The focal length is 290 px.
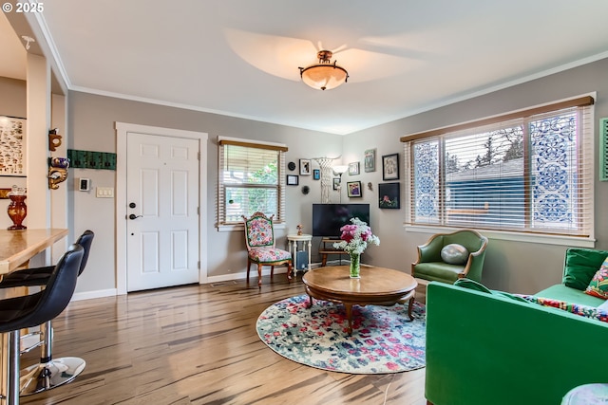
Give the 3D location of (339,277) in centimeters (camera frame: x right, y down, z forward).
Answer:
(37, 78, 299)

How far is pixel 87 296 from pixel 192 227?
1448 millimetres

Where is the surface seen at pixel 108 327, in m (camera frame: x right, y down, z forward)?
(-1.86, 1.19, 2.74)

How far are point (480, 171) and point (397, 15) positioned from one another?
91.1 inches

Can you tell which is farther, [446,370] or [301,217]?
[301,217]

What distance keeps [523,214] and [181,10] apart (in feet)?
12.4

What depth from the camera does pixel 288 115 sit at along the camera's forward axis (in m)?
4.50

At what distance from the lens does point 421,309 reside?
3.24 m

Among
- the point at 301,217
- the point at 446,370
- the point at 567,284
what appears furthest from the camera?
the point at 301,217

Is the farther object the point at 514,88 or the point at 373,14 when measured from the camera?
the point at 514,88

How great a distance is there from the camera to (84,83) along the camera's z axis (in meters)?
3.35

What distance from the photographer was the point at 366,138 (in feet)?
16.7

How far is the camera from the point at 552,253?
2.95 meters

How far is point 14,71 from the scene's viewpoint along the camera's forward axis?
117 inches

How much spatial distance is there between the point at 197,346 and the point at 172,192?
7.60ft

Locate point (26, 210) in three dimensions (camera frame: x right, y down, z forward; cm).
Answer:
(-217, 6, 225)

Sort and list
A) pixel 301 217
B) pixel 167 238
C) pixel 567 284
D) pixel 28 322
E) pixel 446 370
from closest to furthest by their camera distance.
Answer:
1. pixel 28 322
2. pixel 446 370
3. pixel 567 284
4. pixel 167 238
5. pixel 301 217

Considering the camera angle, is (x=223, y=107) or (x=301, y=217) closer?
(x=223, y=107)

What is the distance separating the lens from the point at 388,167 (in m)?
4.63

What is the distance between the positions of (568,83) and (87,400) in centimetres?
473

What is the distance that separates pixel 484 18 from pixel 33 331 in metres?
4.43

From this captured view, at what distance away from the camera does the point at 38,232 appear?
2.02 metres

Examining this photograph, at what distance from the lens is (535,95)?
3080 mm
